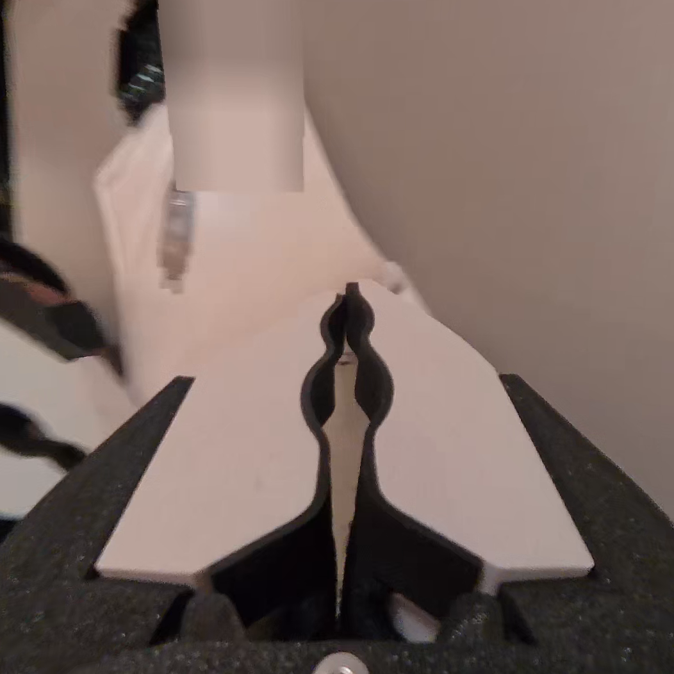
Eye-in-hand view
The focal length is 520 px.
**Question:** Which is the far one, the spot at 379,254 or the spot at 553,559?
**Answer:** the spot at 379,254

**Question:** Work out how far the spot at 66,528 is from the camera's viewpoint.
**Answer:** 7.0 cm

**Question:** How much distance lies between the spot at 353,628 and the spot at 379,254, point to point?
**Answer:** 10.0 cm

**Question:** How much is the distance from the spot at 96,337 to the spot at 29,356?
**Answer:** 4.8 cm

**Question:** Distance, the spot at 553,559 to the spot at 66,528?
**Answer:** 6.4 cm

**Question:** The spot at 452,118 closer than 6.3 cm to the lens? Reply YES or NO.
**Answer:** NO

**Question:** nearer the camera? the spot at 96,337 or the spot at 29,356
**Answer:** the spot at 29,356

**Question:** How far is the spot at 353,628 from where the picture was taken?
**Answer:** 12.8 cm

